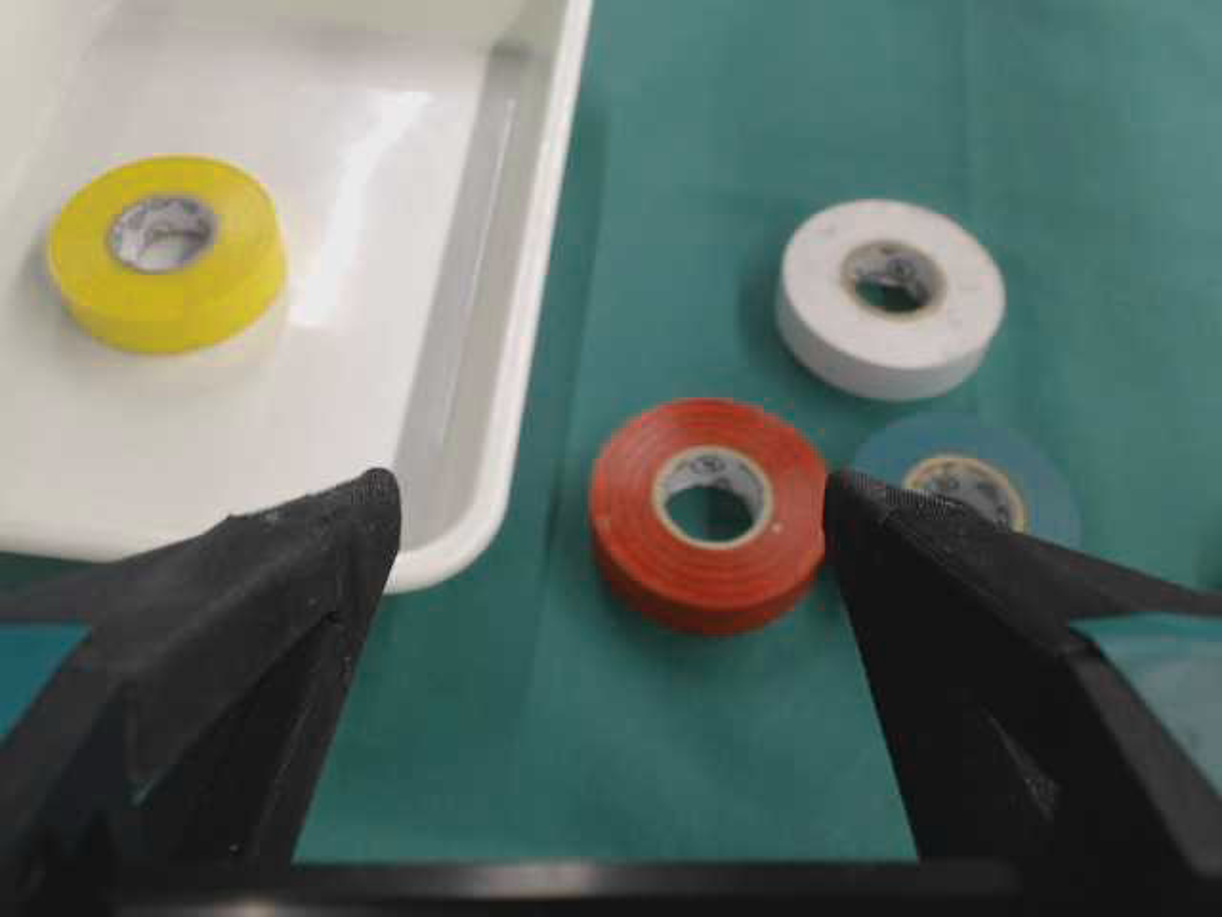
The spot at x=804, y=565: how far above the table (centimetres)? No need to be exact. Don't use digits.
two centimetres
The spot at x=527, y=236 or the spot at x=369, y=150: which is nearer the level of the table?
the spot at x=369, y=150
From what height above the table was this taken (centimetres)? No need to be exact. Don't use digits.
thirty-three centimetres
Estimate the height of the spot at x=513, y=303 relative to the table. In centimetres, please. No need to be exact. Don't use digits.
four centimetres
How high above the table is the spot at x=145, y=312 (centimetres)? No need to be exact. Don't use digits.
two centimetres
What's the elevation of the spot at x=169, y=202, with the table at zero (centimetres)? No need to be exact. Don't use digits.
two centimetres
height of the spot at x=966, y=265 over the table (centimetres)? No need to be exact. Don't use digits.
two centimetres
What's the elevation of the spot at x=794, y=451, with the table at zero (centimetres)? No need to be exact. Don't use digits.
two centimetres
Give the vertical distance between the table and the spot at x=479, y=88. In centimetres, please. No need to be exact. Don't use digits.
zero centimetres
